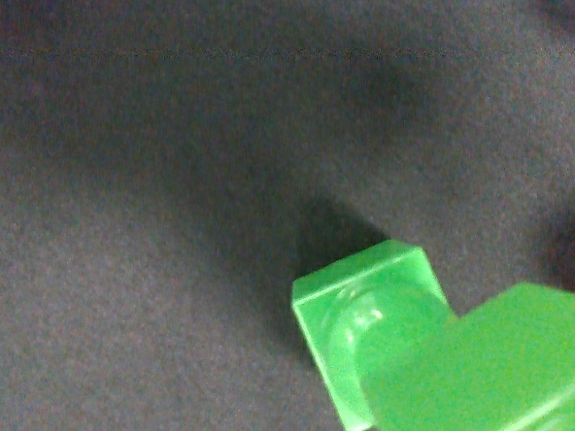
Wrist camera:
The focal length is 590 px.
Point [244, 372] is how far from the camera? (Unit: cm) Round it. 16cm or so.
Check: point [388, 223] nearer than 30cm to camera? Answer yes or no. Yes.
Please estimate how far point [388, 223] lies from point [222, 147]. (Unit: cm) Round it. Close to 5cm.
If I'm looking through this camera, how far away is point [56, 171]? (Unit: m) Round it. 0.16m.
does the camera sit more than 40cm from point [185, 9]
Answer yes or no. No.
